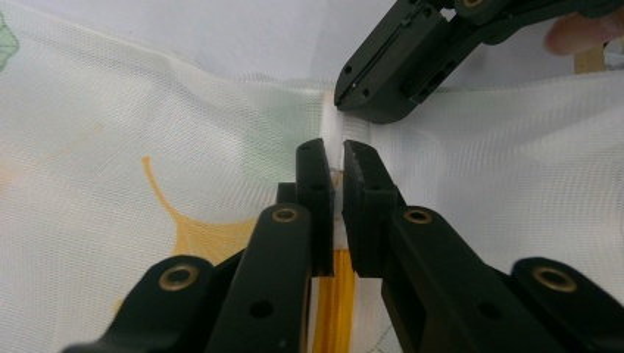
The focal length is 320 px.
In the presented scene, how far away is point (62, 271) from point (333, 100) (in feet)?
0.338

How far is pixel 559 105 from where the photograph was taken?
4.29 inches

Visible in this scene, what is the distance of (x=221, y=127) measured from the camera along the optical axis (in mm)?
115

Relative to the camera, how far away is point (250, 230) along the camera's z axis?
0.104m

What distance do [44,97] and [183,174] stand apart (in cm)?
6.1

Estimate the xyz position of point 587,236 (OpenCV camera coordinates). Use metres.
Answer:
(0.086, 0.019, 0.099)

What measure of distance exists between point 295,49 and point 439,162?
7.2 centimetres

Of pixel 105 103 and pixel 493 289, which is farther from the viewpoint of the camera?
pixel 105 103

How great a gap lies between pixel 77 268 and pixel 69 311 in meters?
0.012

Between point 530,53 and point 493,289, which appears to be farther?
point 530,53

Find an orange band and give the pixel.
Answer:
(334,302)

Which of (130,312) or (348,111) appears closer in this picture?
(130,312)

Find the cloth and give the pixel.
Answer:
(333, 147)

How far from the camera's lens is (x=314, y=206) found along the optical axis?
0.073 m

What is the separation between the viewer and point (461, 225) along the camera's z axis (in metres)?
0.110

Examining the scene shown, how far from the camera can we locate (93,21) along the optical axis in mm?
128

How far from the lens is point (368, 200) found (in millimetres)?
68

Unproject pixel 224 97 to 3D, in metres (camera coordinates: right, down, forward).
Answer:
(-0.033, -0.029, 0.119)

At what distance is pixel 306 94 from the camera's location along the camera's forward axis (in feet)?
0.392
